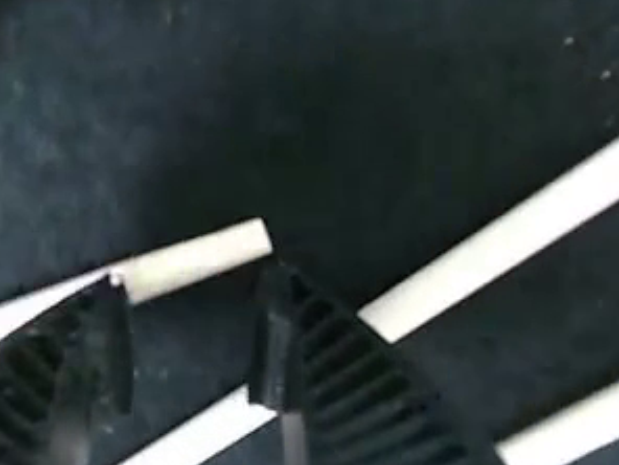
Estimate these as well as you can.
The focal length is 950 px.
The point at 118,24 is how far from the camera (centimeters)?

Depth: 11.3 centimeters.

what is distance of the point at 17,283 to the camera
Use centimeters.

12.5 centimeters, roughly.

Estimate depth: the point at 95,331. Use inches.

About 4.5 inches from the camera.

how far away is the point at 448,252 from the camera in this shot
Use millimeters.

126 millimeters, roughly.

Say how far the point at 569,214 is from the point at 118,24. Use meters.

About 0.061 meters.

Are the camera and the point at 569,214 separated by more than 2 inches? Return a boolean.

True

